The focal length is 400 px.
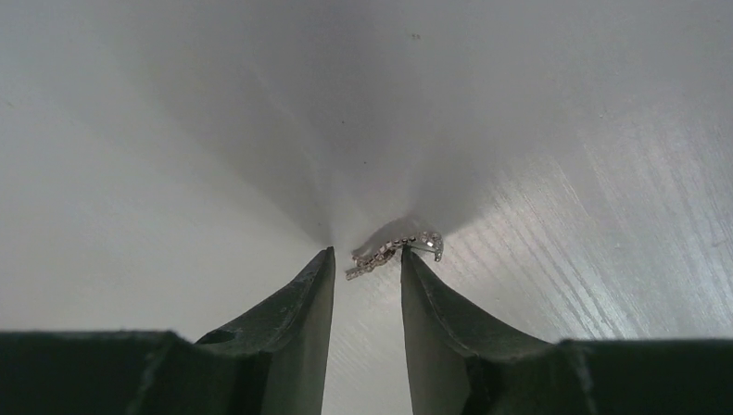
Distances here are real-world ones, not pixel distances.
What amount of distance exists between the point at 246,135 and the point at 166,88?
30 millimetres

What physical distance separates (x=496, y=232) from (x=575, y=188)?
29 millimetres

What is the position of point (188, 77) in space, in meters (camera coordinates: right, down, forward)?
(-0.058, -0.042, 0.130)

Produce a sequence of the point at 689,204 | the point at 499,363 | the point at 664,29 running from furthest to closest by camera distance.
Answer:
the point at 689,204, the point at 664,29, the point at 499,363

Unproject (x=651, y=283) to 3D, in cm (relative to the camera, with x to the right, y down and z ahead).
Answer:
(10.1, 2.7, 13.8)

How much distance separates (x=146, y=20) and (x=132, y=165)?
5.6cm

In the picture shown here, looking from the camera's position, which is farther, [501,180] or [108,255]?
[108,255]

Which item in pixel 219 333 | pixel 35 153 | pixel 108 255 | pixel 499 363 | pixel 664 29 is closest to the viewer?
pixel 499 363

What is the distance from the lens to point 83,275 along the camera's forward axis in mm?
196

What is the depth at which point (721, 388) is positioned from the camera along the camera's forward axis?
0.030m

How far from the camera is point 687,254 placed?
0.426 ft

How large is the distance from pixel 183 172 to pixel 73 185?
2.14 inches

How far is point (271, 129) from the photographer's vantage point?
0.441 feet

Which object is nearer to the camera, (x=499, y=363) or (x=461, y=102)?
(x=499, y=363)

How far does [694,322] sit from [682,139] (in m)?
0.076

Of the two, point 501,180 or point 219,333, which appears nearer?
point 219,333

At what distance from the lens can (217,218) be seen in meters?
0.160

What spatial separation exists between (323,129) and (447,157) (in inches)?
1.61

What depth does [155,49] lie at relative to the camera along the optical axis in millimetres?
127

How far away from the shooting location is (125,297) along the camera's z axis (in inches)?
7.82

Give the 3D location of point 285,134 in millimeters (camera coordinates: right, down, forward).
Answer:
(-27, -24, 134)

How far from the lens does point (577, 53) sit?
0.105m

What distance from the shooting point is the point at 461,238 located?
0.143 m
